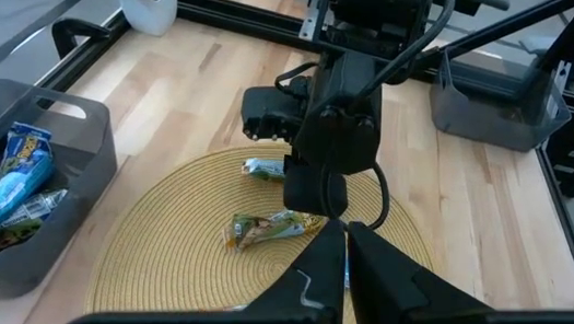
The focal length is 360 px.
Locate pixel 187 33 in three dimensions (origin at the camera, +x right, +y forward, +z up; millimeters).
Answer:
(-172, 638, 224)

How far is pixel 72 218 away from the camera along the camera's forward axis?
1.197ft

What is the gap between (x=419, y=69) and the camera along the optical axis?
642 mm

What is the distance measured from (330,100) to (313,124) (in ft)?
0.07

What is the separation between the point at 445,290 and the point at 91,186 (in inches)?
15.63

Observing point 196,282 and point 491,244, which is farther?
point 491,244

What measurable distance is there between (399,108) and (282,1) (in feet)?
1.17

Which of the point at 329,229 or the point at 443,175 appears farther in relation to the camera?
the point at 443,175

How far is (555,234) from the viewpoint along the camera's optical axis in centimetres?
46.0

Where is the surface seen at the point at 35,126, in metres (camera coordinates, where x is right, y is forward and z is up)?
(-0.291, 0.432, 0.041)

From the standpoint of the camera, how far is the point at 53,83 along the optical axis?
491mm

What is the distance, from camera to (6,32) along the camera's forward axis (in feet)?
6.15

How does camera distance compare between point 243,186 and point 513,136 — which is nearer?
point 243,186

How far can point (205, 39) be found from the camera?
0.63m

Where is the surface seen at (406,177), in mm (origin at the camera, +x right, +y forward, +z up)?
(170, 491, -23)

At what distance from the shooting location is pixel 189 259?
0.37 m

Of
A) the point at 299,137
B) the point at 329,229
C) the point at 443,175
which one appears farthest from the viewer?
the point at 443,175

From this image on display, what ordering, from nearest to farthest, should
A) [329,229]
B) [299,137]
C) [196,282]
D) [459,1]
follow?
1. [329,229]
2. [299,137]
3. [196,282]
4. [459,1]

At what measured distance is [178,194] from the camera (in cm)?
42.4

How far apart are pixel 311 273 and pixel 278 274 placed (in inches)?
12.54

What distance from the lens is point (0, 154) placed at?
0.41 m

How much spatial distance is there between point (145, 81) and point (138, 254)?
0.921 feet

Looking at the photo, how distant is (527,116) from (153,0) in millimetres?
658
